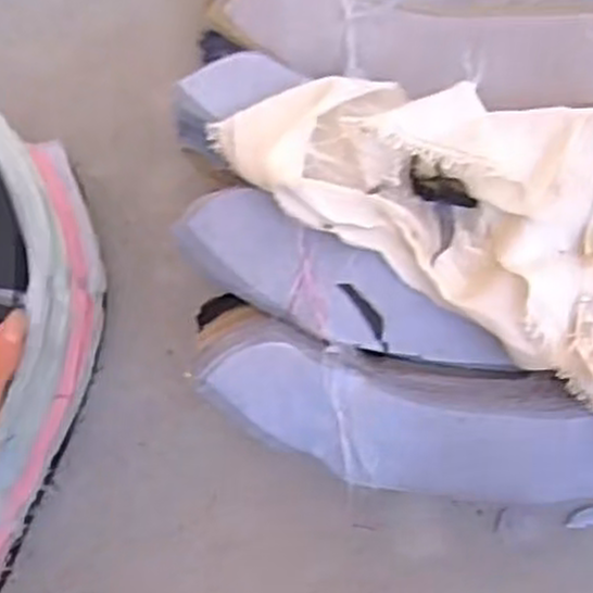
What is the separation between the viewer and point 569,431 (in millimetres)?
439

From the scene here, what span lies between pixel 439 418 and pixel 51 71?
37.8 centimetres

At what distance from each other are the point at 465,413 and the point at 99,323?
264 millimetres

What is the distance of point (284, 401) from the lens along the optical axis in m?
0.464

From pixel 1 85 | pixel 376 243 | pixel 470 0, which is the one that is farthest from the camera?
pixel 1 85

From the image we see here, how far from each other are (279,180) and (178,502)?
25.6 centimetres

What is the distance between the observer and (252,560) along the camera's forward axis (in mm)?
574

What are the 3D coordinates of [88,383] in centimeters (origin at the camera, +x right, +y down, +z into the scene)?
(-13.8, 6.1, 58.6)

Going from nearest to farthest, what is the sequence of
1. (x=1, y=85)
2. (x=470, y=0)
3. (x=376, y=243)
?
(x=376, y=243)
(x=470, y=0)
(x=1, y=85)

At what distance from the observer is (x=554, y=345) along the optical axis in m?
0.431

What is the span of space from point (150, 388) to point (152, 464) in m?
0.053

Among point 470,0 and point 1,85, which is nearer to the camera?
point 470,0

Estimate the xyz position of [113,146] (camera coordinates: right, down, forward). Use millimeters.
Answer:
(-124, -101, 628)

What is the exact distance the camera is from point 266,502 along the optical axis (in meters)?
0.579

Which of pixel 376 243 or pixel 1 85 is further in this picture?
pixel 1 85

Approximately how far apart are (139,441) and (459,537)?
234 millimetres

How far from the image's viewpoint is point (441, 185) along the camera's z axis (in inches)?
17.89

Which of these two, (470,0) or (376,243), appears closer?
(376,243)

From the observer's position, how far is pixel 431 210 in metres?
0.453

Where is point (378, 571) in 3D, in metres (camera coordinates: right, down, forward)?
(0.057, 0.191, 0.564)

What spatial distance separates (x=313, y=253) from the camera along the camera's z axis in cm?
47.5

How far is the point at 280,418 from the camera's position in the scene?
1.530 feet

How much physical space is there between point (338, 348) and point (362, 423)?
0.140 feet
